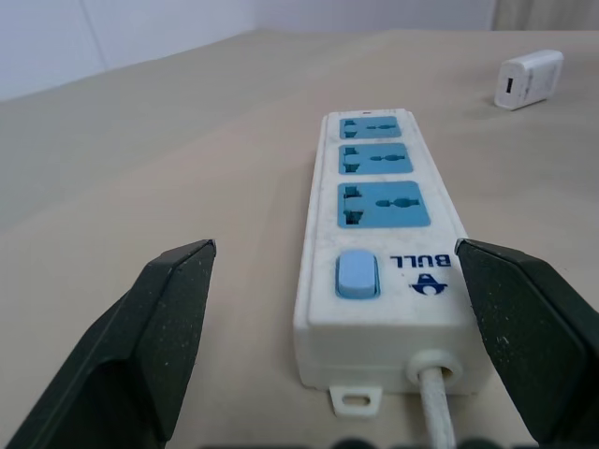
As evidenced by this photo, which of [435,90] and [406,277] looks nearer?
[406,277]

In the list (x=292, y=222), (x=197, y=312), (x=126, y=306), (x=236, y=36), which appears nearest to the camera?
(x=126, y=306)

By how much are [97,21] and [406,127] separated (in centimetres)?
60.5

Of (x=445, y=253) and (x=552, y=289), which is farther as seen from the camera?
(x=445, y=253)

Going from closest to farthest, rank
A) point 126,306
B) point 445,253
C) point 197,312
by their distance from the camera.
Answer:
point 126,306
point 197,312
point 445,253

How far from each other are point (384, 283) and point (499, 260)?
0.110 ft

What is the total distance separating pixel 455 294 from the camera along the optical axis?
3.96 inches

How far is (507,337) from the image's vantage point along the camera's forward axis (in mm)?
77

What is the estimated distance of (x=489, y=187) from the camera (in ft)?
0.69

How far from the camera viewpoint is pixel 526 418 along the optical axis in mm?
71

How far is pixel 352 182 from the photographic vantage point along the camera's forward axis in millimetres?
159

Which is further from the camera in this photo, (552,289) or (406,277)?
(406,277)

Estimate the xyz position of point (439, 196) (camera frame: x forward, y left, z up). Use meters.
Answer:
(0.145, -0.055, 0.011)

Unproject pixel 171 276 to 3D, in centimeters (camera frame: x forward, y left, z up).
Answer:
(7.3, 2.6, -1.0)

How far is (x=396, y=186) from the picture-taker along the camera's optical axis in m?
0.15

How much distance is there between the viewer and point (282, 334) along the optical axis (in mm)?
137

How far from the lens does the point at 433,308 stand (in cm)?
9.7

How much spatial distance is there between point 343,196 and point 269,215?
0.07 meters

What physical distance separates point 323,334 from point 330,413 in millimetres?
31

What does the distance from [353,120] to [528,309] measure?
0.17m

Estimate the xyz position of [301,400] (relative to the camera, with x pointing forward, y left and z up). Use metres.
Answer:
(0.115, -0.001, -0.055)

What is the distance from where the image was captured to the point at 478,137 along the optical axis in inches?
10.38

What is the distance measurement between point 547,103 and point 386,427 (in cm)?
31.4
